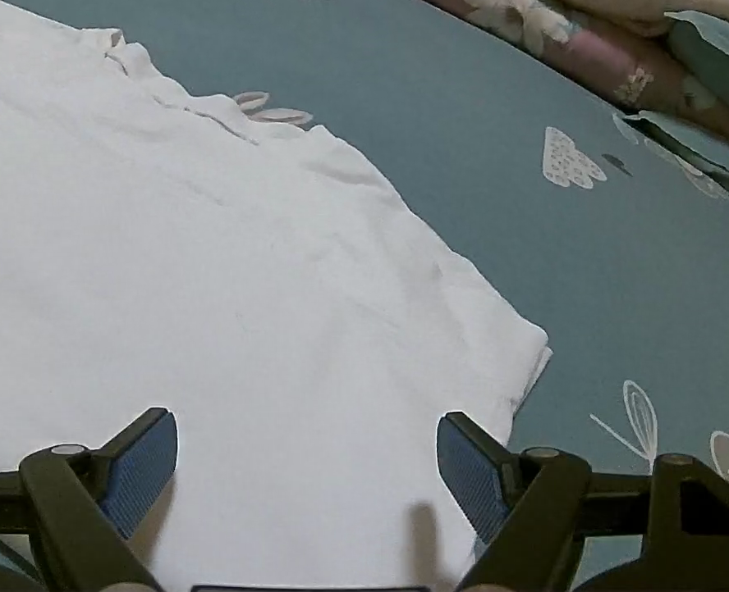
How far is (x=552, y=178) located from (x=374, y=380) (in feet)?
1.05

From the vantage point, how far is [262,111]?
377mm

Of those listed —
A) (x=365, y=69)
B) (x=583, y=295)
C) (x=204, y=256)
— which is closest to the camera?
(x=204, y=256)

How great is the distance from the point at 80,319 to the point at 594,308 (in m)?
0.30

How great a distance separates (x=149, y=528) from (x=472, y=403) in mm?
144

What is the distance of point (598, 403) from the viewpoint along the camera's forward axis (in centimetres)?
30.6

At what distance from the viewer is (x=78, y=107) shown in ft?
0.99

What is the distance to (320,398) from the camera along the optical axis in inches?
8.75

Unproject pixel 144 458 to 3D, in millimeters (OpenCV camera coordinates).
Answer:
(-45, 34, 117)

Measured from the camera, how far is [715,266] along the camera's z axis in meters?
0.53

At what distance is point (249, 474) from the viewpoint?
194 mm

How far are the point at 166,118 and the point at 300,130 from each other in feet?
0.27

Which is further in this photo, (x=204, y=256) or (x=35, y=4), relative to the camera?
(x=35, y=4)

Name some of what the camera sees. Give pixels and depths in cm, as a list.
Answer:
- white garment (68,243): 22.9 cm
- bed (495,227): 39.1 cm

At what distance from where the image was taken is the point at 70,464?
0.09 meters

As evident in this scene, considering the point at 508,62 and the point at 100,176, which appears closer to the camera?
the point at 100,176

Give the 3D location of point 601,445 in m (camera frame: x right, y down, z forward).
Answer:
(0.119, 0.075, 0.283)

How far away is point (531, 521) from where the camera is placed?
7.9cm
